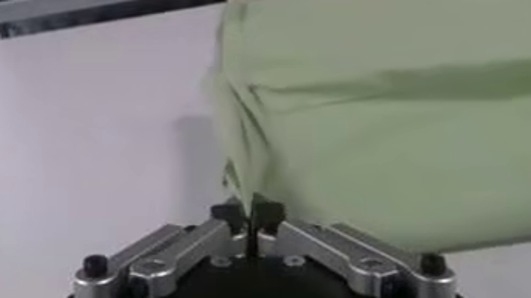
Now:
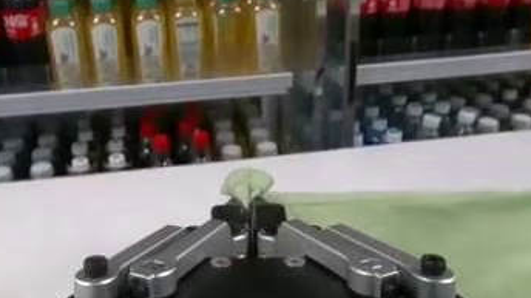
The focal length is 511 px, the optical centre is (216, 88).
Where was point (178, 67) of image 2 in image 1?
out of view
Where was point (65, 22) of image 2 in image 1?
out of view
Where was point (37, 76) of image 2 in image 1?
out of view
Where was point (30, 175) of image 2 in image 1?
hidden
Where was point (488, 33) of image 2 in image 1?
out of view
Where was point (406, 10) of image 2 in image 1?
out of view
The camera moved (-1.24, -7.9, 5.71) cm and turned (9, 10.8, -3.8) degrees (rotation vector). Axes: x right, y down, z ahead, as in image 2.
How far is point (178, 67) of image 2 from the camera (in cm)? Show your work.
Match in image 1: out of view, so can't triangulate
Depth ≈ 93.0 cm
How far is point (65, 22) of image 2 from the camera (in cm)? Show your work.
Match in image 1: out of view, so can't triangulate
Depth ≈ 87.9 cm
